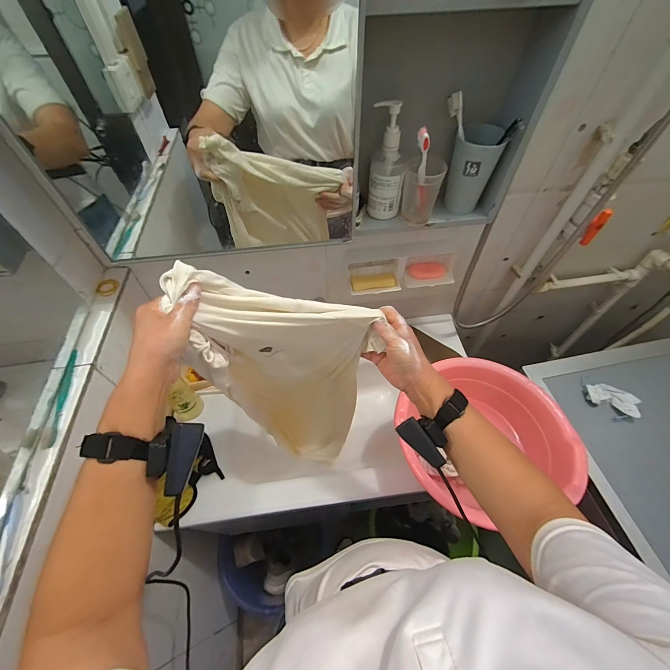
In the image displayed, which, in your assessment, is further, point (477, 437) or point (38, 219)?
point (38, 219)

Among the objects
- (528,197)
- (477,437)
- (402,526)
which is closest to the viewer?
(477,437)

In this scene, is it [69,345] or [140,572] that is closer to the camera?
[140,572]

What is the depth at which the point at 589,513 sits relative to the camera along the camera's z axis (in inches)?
24.10

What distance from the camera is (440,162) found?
51.3 cm

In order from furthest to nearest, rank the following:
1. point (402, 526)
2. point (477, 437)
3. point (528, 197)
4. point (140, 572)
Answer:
point (402, 526) → point (528, 197) → point (477, 437) → point (140, 572)

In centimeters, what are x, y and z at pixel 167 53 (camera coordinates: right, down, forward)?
(-71.4, -119.8, 133.0)

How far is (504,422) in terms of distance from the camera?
0.721 meters

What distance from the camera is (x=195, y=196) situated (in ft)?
3.381

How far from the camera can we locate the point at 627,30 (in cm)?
45.3

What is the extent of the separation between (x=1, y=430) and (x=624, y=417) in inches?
59.30

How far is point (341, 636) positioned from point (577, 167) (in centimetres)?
80.9

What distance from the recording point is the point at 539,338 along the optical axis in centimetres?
109.9

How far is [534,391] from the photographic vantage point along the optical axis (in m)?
0.664

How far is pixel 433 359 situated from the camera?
892mm

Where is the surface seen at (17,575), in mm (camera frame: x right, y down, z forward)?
(-374, 283, 367)

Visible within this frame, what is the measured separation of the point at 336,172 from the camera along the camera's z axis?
0.650 metres

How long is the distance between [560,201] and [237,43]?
829mm

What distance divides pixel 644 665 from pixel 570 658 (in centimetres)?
3.7

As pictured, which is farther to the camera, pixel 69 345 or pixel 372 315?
pixel 69 345

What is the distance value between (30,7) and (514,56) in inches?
65.89

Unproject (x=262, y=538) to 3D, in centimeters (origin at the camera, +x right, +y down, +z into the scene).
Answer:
(-25.2, 70.6, 108.3)

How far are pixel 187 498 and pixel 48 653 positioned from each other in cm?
46.0
